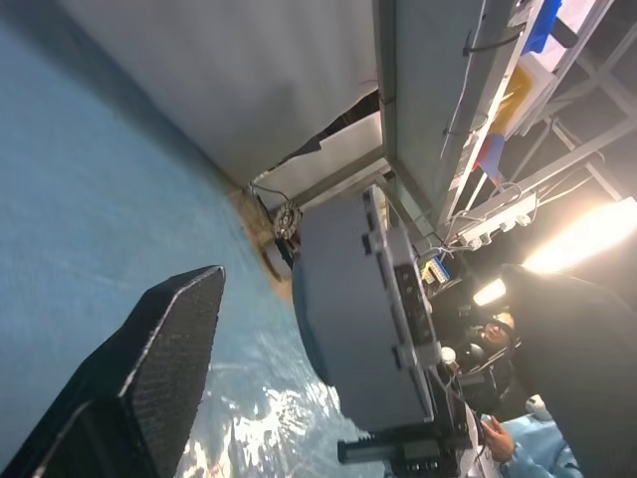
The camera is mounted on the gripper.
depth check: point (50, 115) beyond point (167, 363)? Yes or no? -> yes
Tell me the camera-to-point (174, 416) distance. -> ~72 mm
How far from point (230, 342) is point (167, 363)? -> ~336 mm
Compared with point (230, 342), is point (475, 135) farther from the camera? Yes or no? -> yes
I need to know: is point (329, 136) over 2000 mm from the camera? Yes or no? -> no
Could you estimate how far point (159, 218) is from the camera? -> ~413 mm
